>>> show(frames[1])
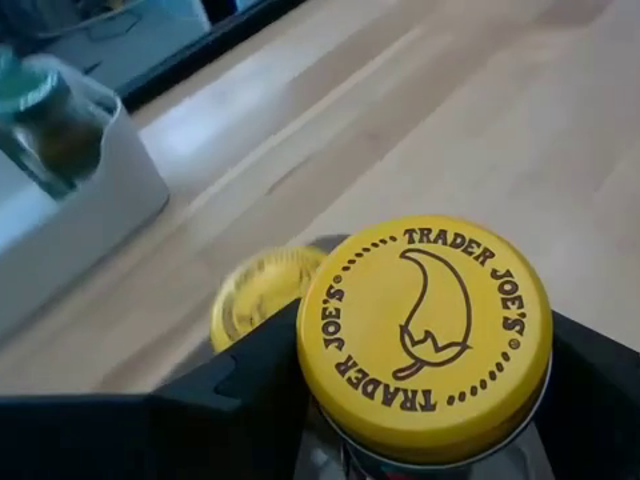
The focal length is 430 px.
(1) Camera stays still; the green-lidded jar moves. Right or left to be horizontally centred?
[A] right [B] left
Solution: A
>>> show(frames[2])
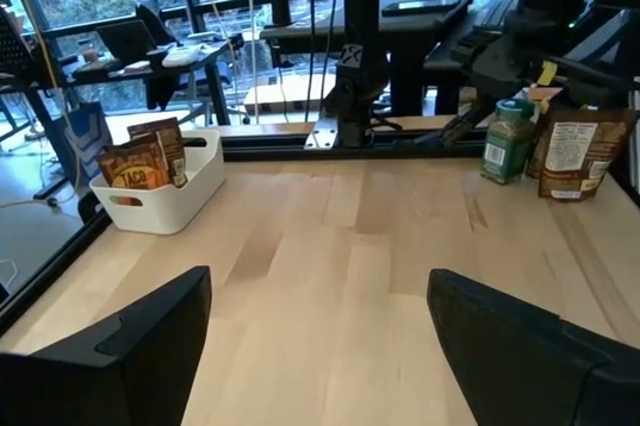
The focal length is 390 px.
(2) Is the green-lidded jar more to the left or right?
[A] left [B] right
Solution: B
